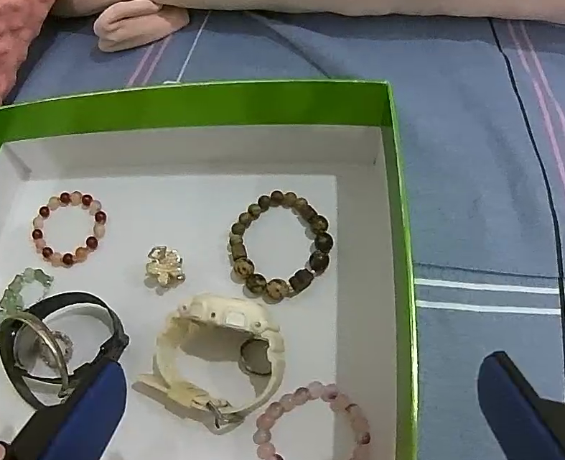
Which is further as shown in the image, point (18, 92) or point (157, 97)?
point (18, 92)

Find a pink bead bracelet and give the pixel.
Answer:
[314,435]

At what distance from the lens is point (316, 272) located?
0.829 feet

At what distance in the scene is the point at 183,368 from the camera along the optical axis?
0.232 metres

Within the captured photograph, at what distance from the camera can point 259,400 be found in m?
0.201

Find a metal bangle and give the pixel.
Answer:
[57,349]

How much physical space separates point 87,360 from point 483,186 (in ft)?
0.900

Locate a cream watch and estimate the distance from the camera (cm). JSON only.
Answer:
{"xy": [218, 353], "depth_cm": 23.4}

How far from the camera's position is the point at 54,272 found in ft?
0.879

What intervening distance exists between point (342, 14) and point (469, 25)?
0.402ft

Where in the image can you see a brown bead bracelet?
(281, 244)

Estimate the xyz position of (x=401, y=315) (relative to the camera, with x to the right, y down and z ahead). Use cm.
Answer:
(5.0, 3.6, 17.9)

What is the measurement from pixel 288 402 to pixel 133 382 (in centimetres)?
8.9

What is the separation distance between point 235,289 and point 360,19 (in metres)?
0.271

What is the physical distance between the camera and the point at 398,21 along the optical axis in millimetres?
365

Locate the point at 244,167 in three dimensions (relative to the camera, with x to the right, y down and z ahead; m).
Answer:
(-0.025, -0.041, 0.290)

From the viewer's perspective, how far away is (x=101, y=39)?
14.44 inches

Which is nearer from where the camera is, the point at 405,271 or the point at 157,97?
the point at 405,271

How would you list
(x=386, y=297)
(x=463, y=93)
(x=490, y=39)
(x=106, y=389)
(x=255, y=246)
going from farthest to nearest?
1. (x=490, y=39)
2. (x=463, y=93)
3. (x=255, y=246)
4. (x=386, y=297)
5. (x=106, y=389)

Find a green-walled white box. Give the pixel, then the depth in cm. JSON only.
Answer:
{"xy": [399, 230], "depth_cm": 19.2}

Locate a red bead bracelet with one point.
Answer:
[69,228]

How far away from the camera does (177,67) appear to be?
0.356 meters

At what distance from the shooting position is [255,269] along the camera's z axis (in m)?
0.257
